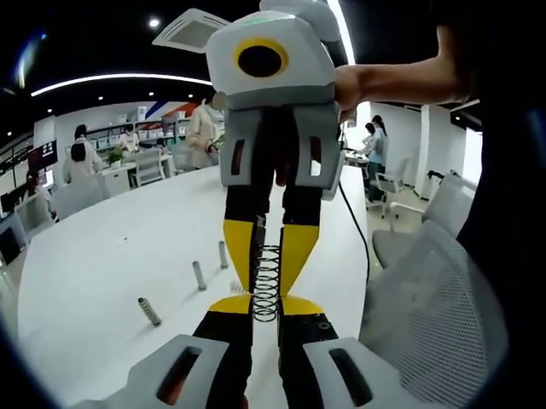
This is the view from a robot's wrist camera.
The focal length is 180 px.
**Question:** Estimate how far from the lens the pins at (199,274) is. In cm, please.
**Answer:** 26.4 centimeters

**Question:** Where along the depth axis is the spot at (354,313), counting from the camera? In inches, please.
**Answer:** 9.0 inches

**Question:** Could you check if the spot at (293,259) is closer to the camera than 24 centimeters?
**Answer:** yep

